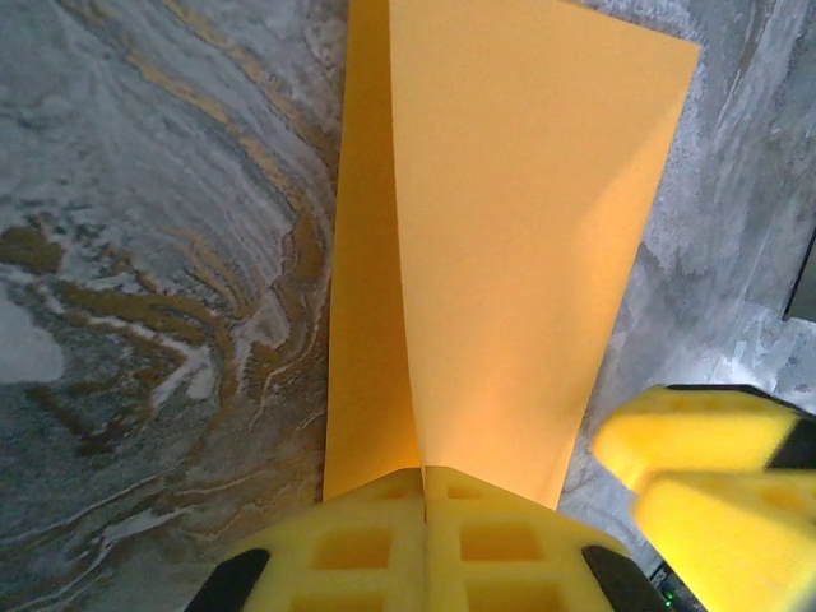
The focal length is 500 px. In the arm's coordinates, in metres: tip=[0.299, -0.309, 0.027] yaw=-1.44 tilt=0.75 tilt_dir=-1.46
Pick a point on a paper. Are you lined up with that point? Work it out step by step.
Paper: pixel (510, 230)
Going straight down, the gripper lands at: (383, 463)
Offset right in the image: about 0.034 m
Offset up in the image: about 0.042 m
Image right, in the arm's axes = (cos(yaw), sin(yaw)) = (cos(-1.44), sin(-1.44)) = (0.130, -0.991)
Image up, in the arm's axes = (-sin(yaw), cos(yaw)) = (0.991, 0.130)
Move = offset right * image right + offset up * image up = 0.034 * (0.130, -0.991) + 0.042 * (0.991, 0.130) = (0.046, -0.028) m
Goal = tip + move = (0.299, -0.309) + (0.046, -0.028) = (0.345, -0.337) m
Length of the move = sqrt(0.046^2 + (-0.028)^2) = 0.054 m
Lined up (within 0.02 m)? 0.054 >= 0.02, so no
